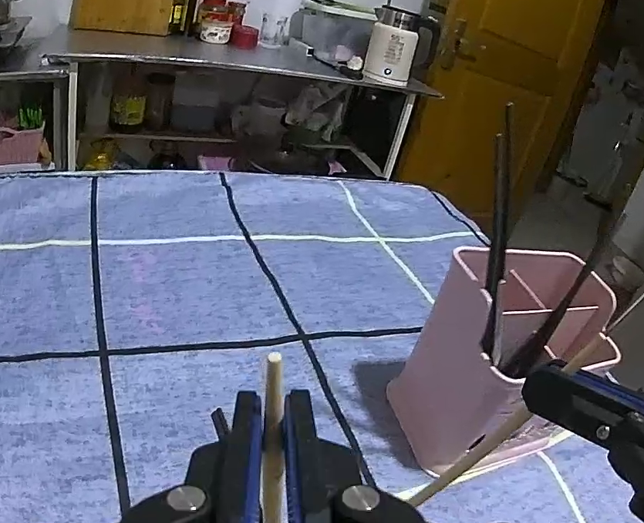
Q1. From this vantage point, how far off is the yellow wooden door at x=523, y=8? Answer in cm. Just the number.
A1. 146.2

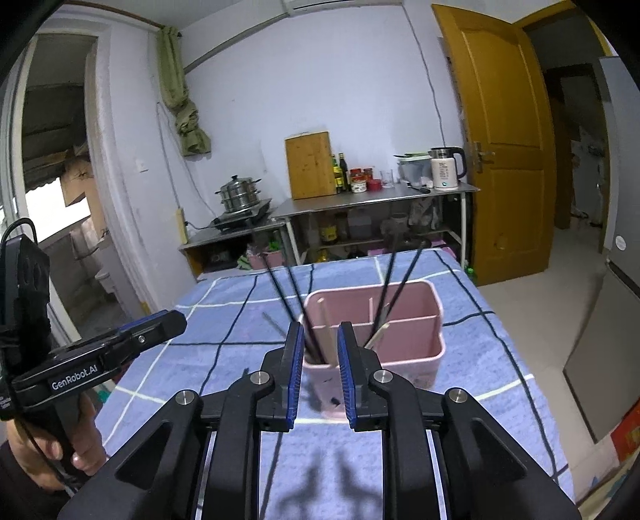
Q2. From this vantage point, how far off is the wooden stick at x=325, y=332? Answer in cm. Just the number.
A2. 26.6

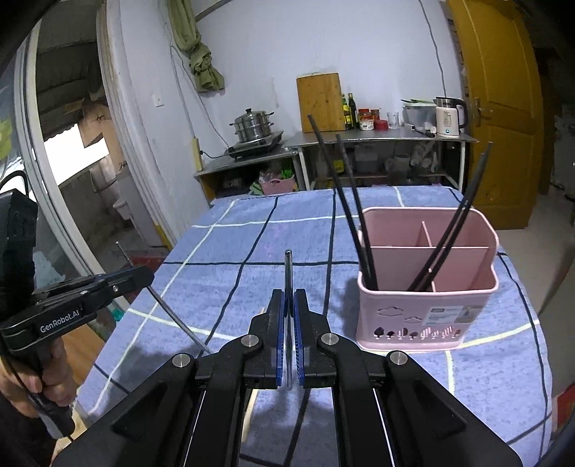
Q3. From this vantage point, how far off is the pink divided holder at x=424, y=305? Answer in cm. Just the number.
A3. 16.5

